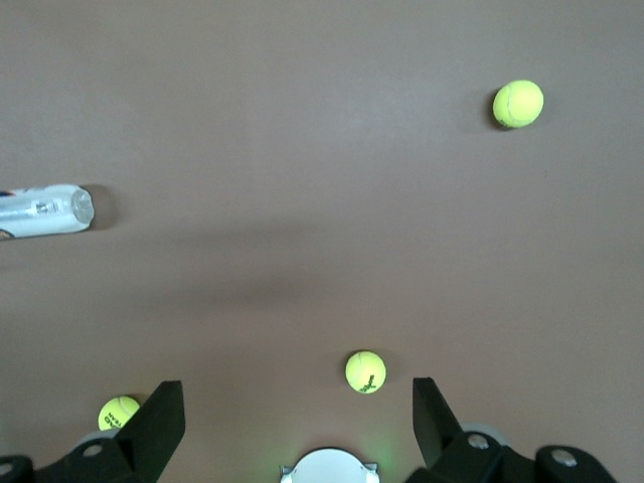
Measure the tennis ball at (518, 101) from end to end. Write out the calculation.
Actual size ≈ 6.4 cm
Edge pixels: (518, 81), (518, 127)
Size in the image = 127 − 81 = 46 px
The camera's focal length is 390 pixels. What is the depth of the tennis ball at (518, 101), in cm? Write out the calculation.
Depth = focal length × actual size ÷ size in the image = 390 × 6.4 ÷ 46 = 54.3 cm
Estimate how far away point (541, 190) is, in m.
0.63
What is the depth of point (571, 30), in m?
0.58
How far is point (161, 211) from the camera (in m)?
0.65
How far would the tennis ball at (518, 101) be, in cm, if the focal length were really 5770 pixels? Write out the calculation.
Depth = focal length × actual size ÷ size in the image = 5770 × 6.4 ÷ 46 = 802.8 cm
